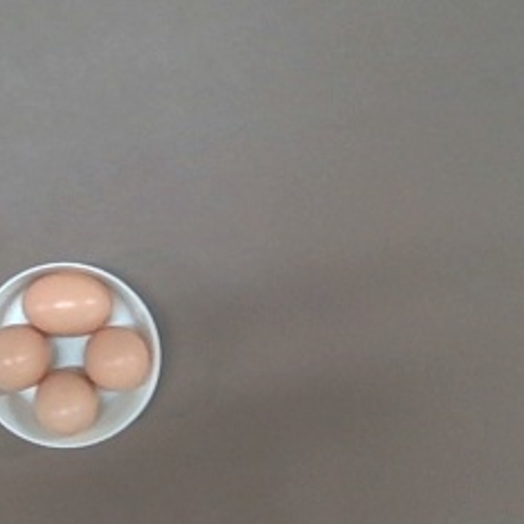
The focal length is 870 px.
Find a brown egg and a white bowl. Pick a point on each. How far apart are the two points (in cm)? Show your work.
Brown egg: at (66, 304), depth ≈ 54.5 cm
White bowl: at (1, 311), depth ≈ 56.5 cm
Gap across the image ≈ 4.4 cm
Depth gap = 56.5 - 54.5 = 2.0 cm
Straight-line distance = √(gap across the image² + depth gap²) = √(4.4² + 2.0²) = 4.8 cm
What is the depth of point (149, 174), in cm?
57.6
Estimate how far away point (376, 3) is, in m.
0.560
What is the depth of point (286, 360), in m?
0.600
